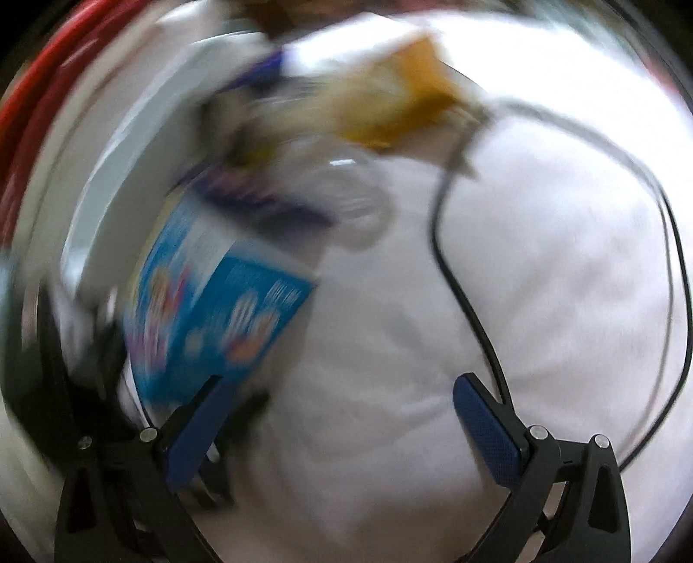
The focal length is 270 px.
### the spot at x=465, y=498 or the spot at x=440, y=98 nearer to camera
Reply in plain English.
Pretty sure it's the spot at x=465, y=498.

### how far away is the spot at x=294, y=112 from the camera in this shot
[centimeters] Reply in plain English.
Close to 13.4 cm.

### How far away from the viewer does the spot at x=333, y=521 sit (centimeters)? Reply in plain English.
Depth: 8.9 cm.

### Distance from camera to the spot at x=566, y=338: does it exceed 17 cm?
No

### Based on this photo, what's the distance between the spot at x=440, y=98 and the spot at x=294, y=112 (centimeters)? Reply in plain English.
Straight line: 8.8 cm.

